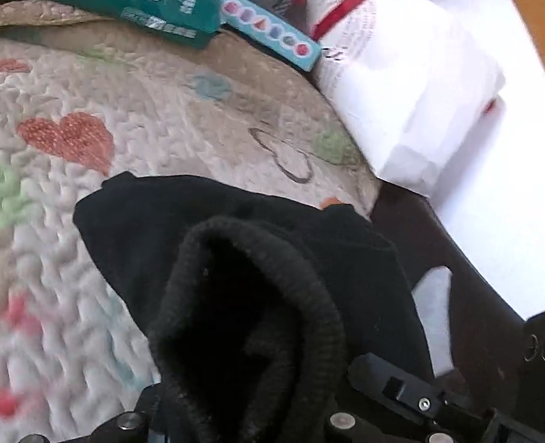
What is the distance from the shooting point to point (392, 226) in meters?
0.590

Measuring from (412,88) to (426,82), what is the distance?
27mm

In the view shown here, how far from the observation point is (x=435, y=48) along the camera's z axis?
44.4 centimetres

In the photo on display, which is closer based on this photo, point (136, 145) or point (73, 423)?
point (73, 423)

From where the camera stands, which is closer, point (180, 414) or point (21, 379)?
point (180, 414)

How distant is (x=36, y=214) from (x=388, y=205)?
572 millimetres

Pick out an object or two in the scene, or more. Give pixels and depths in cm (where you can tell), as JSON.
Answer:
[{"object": "black knit pants", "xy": [254, 297]}, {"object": "white paper bag", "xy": [400, 88], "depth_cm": 49.4}]

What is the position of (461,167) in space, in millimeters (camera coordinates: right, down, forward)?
(426, -134, 652)

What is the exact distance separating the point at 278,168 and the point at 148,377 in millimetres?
324

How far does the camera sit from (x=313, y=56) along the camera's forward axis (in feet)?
1.811

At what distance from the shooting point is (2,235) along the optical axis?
157 millimetres

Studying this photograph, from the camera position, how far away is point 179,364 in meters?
0.075

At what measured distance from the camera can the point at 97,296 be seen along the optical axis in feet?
0.621

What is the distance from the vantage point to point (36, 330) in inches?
5.70

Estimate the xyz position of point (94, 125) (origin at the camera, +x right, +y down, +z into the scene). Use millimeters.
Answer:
(-162, -96, 269)

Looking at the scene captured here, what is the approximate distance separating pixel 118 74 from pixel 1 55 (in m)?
0.151

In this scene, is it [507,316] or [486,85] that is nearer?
[507,316]

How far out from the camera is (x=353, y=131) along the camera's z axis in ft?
1.881
